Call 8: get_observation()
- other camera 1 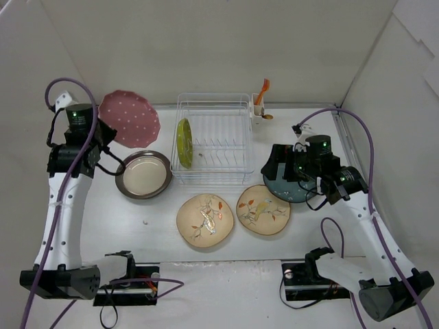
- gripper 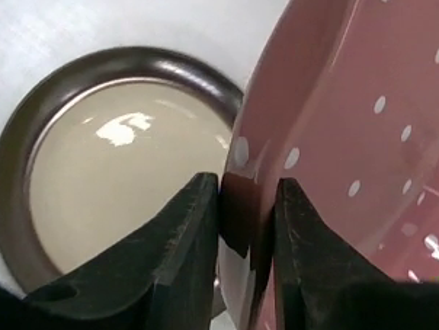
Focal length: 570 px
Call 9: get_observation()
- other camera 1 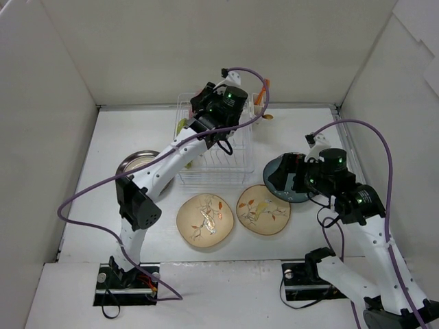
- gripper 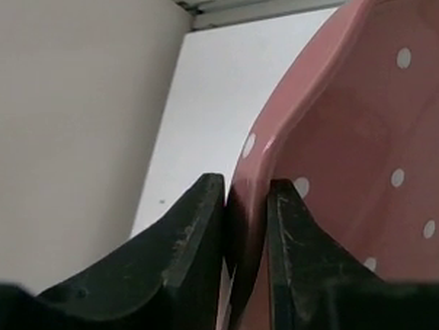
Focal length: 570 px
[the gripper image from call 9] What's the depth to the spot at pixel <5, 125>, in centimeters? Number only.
64.3

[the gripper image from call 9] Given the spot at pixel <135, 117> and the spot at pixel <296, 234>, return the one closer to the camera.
spot at pixel <296, 234>

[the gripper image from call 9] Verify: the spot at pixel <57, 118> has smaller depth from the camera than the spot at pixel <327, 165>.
No.

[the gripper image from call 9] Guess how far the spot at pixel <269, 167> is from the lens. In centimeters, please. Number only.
13.2

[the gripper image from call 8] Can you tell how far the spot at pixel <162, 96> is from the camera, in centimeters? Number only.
47.3

